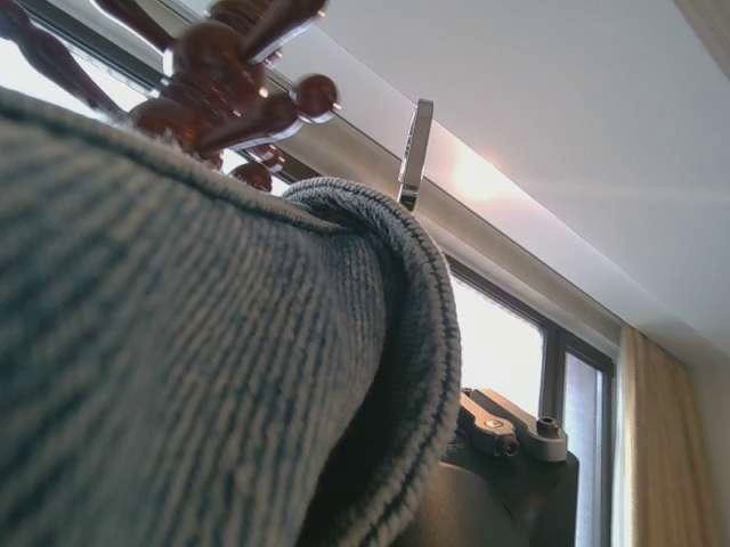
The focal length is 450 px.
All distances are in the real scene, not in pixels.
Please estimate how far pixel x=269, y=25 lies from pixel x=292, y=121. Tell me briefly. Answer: Roughly 10.3 centimeters in a straight line.
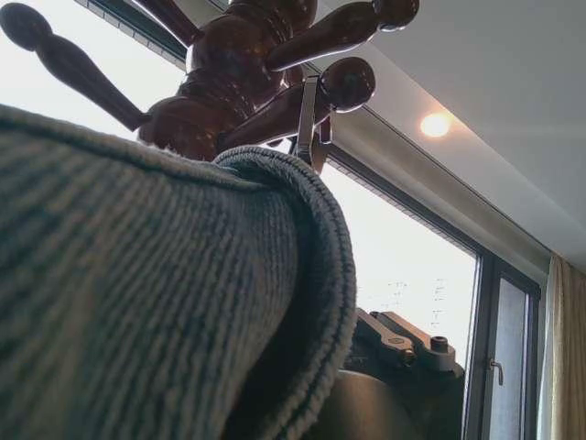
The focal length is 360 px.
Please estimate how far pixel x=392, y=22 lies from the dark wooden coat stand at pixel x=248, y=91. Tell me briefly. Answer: Roughly 11.6 centimeters in a straight line.
